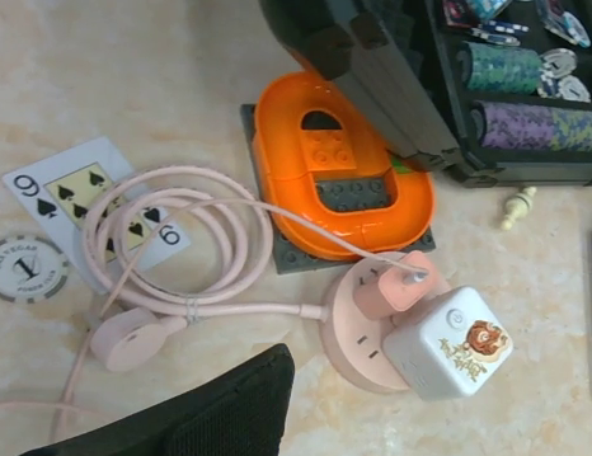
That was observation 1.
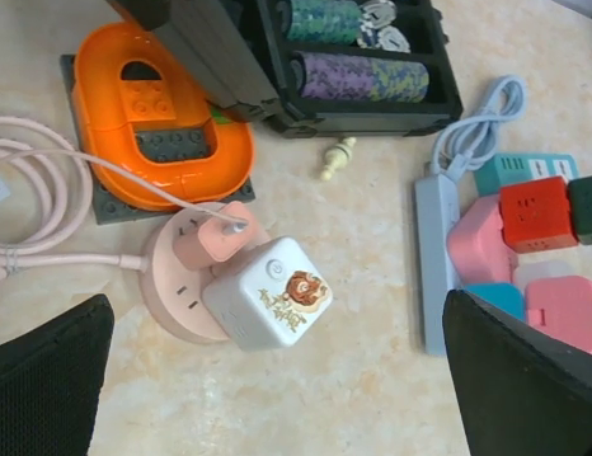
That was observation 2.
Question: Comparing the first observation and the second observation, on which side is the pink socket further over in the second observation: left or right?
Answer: left

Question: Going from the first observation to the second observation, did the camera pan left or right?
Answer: right

